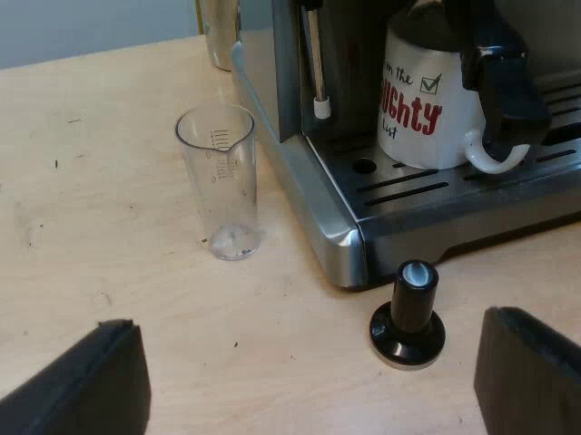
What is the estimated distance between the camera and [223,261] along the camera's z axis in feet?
1.406

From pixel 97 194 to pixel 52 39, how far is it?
53.5 cm

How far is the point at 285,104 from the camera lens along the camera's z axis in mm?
431

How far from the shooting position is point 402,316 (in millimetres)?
342

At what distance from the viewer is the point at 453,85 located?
35.8 centimetres

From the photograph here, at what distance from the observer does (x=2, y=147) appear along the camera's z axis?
0.540 meters

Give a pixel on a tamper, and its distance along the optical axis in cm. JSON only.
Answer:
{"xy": [408, 317], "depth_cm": 33.9}

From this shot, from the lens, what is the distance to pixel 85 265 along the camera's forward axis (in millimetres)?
430

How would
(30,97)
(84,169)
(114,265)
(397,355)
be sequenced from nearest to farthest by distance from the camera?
(397,355)
(114,265)
(84,169)
(30,97)

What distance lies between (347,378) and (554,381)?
27.5cm

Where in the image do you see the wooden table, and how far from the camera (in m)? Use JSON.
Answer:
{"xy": [91, 182], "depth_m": 0.499}

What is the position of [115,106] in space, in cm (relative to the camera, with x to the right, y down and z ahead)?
(-19.2, -13.2, 58.5)

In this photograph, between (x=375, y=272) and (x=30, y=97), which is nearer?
(x=375, y=272)

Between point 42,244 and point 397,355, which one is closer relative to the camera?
point 397,355

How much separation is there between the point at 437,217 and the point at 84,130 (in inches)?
14.46

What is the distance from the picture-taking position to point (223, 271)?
0.421 m

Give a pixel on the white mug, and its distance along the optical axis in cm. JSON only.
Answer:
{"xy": [427, 109], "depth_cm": 37.2}

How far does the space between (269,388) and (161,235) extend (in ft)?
0.548

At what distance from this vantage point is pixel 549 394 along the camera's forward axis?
0.091 m

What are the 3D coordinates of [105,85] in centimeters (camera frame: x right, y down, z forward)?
(-21.3, -16.2, 61.5)
